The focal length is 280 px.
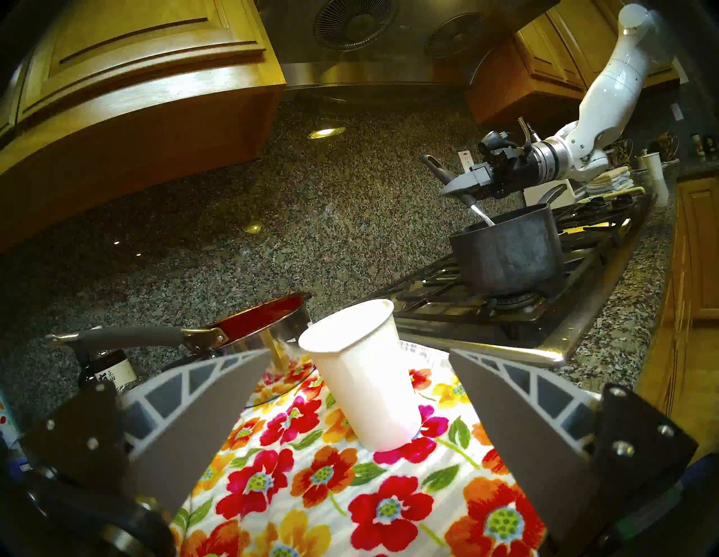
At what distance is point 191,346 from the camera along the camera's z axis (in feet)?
1.11

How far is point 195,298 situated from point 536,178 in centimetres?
71.4

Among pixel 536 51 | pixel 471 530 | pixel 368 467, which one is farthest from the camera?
pixel 536 51

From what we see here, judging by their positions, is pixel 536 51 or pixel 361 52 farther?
pixel 536 51

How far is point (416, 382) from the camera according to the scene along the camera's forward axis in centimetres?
29.1

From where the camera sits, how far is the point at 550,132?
1347mm

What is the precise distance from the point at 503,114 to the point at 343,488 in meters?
1.31

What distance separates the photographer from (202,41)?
335mm

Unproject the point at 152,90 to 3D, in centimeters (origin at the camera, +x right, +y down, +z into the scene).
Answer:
(-29.9, -27.4, 32.1)

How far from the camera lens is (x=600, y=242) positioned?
0.40m

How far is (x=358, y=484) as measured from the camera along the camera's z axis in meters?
0.19

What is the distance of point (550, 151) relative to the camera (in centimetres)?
41.5

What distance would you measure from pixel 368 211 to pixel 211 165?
43.1cm

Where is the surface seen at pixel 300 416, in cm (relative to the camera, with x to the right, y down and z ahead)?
(-6.9, 16.1, 31.1)

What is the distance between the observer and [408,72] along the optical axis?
2.691 feet

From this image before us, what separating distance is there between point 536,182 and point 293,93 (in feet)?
2.06

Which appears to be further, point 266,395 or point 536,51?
point 536,51

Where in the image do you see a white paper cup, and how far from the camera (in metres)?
(365, 372), 0.189 metres
